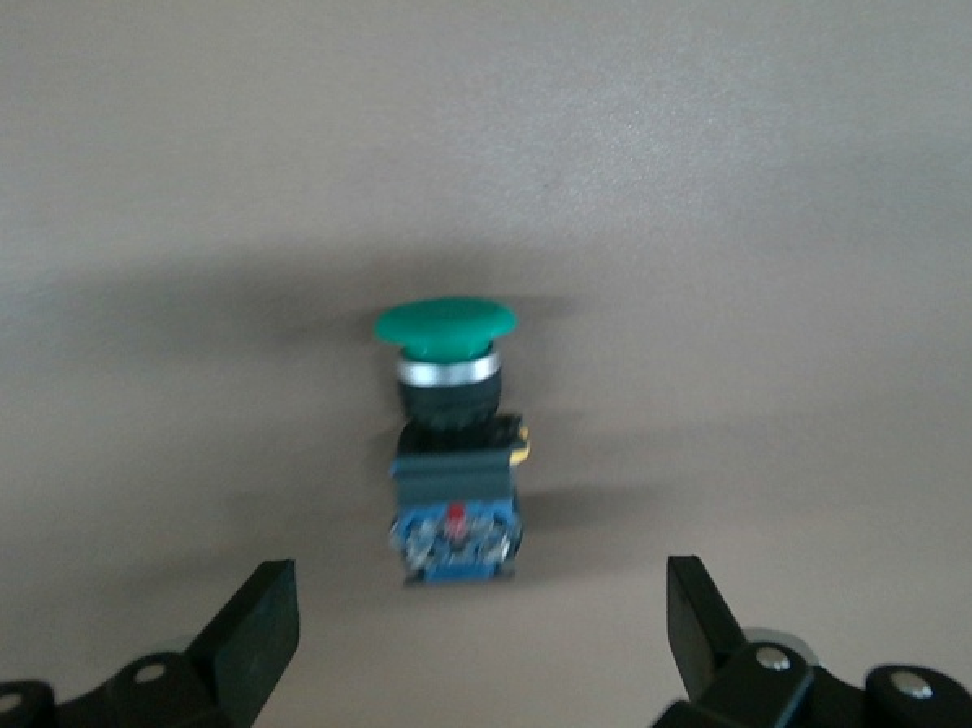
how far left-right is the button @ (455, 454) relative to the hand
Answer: 0.008 m left
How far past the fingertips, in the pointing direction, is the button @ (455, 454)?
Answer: 0.019 m
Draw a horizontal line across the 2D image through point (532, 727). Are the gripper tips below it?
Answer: no
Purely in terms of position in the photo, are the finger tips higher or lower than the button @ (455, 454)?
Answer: lower
